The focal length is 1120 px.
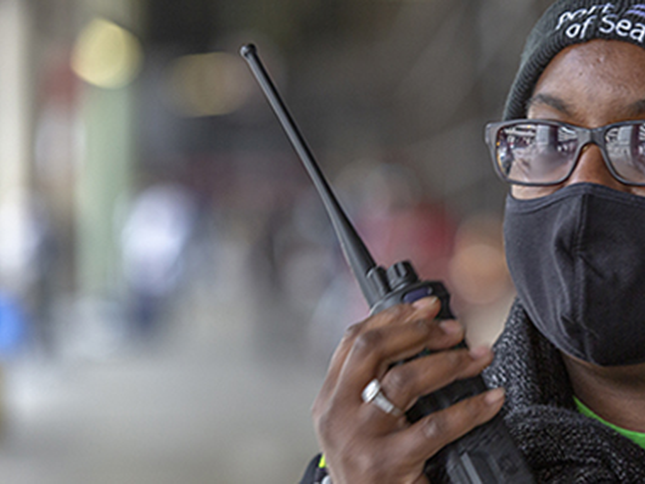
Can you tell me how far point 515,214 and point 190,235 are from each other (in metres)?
15.1

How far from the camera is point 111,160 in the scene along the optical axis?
601 inches

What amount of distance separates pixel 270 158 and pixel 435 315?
2816 centimetres

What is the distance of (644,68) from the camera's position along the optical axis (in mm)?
1397

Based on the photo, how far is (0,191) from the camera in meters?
7.56

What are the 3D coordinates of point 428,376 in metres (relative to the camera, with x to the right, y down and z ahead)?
(0.10, 0.13, 1.08)

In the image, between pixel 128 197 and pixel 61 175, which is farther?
pixel 128 197

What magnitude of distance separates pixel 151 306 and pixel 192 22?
8.09 m

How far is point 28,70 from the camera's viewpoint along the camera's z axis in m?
8.79

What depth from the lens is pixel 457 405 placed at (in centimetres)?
110

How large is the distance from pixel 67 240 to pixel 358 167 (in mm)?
16136

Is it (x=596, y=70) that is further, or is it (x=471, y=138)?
(x=471, y=138)

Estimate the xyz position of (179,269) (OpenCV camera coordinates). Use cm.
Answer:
(-199, 38, 1561)

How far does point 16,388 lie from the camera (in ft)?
30.0

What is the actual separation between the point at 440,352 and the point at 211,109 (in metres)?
27.1

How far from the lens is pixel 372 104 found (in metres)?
28.5

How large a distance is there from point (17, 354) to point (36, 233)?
2192 mm

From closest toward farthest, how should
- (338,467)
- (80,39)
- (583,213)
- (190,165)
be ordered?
(338,467), (583,213), (80,39), (190,165)

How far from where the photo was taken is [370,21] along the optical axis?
65.0 feet

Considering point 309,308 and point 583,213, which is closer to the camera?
point 583,213

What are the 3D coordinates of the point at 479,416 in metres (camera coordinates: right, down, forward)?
(0.16, 0.17, 1.10)

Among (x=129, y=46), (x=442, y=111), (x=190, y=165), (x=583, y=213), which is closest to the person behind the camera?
(x=583, y=213)

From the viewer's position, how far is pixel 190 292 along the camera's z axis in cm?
1645
